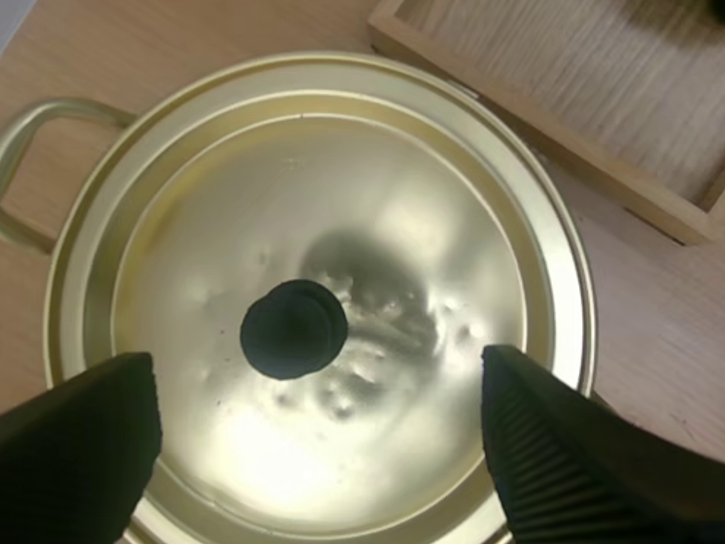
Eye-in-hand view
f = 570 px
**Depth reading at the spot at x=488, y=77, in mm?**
220 mm

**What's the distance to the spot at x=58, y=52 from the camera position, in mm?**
265 mm

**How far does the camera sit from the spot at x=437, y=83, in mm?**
171 mm

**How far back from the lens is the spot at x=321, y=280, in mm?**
177 mm

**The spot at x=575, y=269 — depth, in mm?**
168 mm

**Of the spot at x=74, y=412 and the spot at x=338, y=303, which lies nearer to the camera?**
The spot at x=74, y=412

